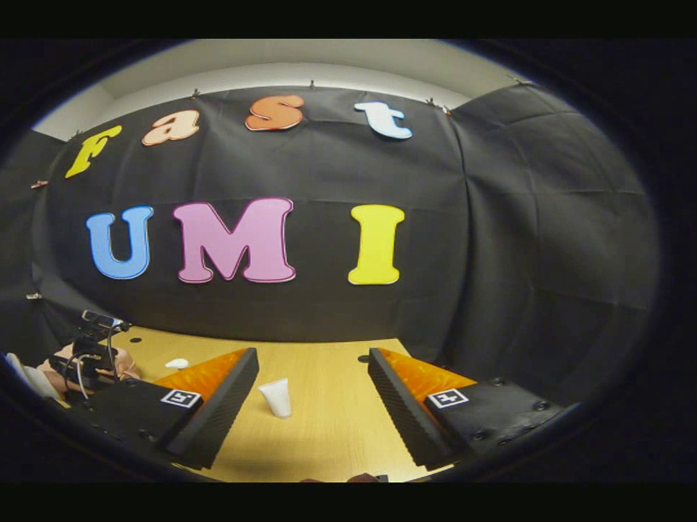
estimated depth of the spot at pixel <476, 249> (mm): 686
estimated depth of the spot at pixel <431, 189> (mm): 686
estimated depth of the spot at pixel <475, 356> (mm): 615
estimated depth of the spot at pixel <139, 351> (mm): 445
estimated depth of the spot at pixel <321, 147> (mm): 590
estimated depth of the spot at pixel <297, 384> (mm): 477
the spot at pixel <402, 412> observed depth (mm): 72
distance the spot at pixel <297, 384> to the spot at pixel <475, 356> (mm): 630
